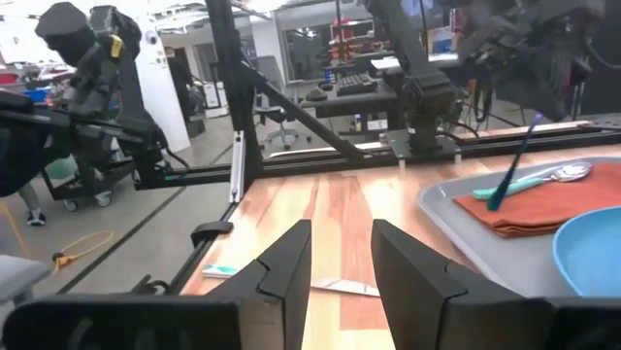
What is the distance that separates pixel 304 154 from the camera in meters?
0.700

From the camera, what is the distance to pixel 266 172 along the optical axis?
66.3 cm

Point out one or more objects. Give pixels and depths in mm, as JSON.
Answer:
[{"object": "teal-handled spoon", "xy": [543, 177], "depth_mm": 482}]

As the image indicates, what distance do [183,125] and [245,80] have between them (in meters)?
3.532

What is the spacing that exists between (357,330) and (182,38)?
442.8 cm

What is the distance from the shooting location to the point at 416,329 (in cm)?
7.1

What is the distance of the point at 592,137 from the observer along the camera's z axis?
0.583 metres

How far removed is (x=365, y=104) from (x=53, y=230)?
2.817m

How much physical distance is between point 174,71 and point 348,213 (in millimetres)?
4102

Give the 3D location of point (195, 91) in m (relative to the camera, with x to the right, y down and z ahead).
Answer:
(-1.524, -1.133, 4.159)

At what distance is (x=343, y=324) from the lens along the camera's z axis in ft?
0.938

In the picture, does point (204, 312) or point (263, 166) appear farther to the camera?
point (263, 166)

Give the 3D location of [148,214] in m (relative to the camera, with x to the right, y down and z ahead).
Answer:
(-1.353, 0.308, 2.624)

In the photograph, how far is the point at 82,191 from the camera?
2.933 metres

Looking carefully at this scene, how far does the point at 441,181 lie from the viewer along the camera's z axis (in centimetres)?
53.3

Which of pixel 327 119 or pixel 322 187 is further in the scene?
pixel 327 119

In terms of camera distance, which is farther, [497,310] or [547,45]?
[547,45]

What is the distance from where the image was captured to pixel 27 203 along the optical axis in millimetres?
2745
